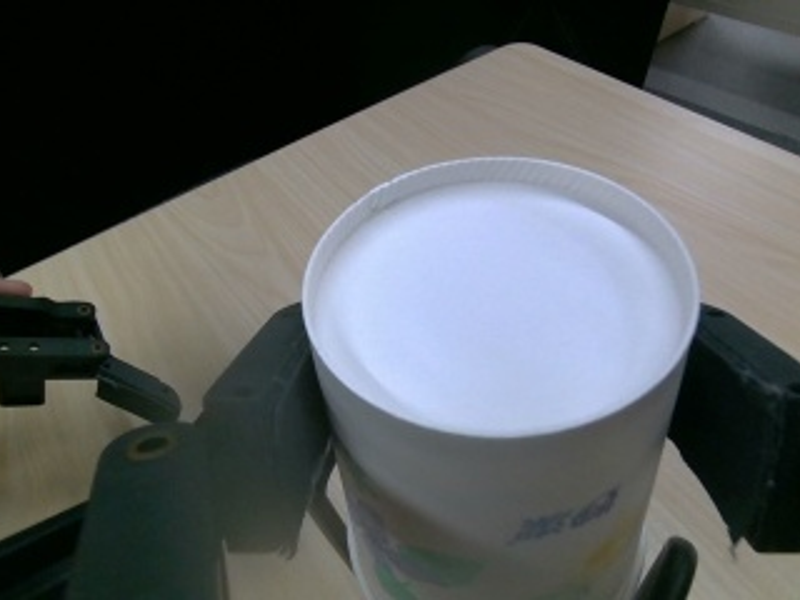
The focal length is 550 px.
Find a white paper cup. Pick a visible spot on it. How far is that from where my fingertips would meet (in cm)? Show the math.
Where the fingertips would meet: at (492, 331), depth ~ 11.2 cm
White paper cup: at (503, 293), depth ~ 7.7 cm
Ahead = object depth - fingertip depth = 7.7 - 11.2 = -3.5 cm
Right of the fingertips ~ -0.1 cm
Down from the fingertips ~ -0.7 cm
Distance = sqrt(ahead**2 + right**2 + down**2) = sqrt((-3.5)**2 + (-0.1)**2 + (-0.7)**2) = 3.6 cm
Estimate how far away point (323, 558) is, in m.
0.24
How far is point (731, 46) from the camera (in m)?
1.90
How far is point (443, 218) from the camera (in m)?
0.09
